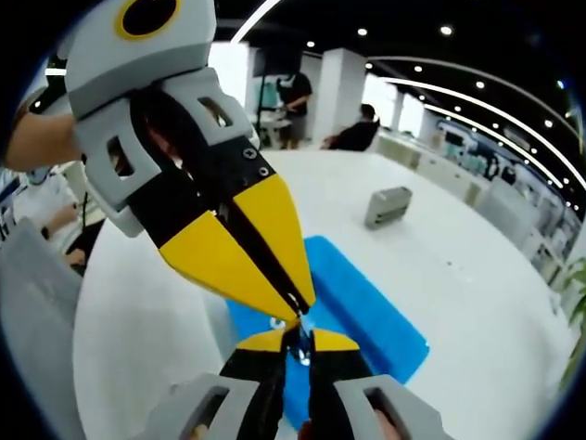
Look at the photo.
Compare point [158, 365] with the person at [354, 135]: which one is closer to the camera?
Pretty sure it's point [158, 365].
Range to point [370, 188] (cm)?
Close to 50.9 cm.
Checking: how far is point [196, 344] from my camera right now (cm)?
Roughly 14.2 cm from the viewpoint.
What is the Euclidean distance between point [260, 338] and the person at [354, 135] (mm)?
Estimated: 1809 mm.
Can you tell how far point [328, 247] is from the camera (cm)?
20.6 cm.
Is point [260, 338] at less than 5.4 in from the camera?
yes
